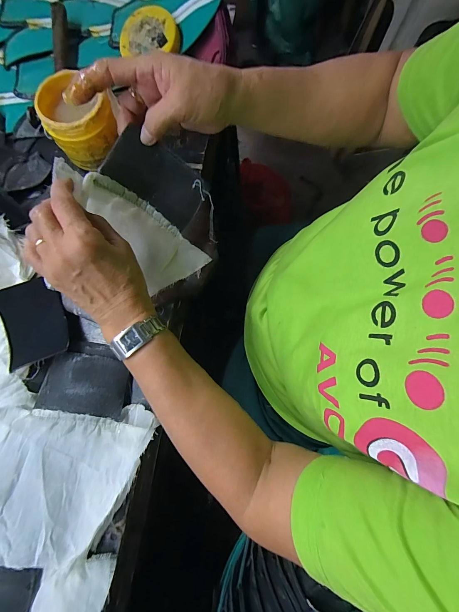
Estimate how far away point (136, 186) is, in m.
0.301
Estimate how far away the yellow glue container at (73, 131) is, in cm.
37.7
